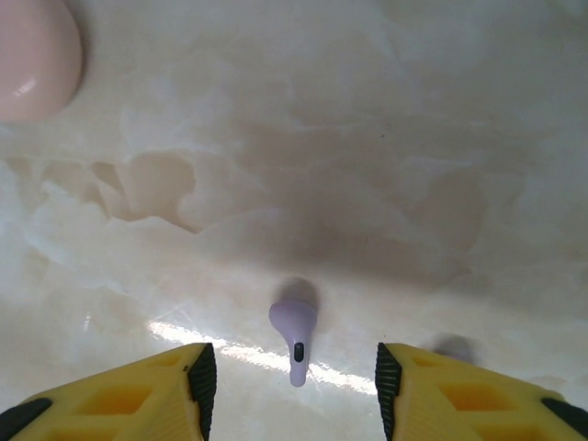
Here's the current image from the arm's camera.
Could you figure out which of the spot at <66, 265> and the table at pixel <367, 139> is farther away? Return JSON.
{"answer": "spot at <66, 265>"}
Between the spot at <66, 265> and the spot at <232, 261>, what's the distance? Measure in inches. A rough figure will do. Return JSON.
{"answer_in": 3}
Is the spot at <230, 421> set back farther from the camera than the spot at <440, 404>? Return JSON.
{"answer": true}
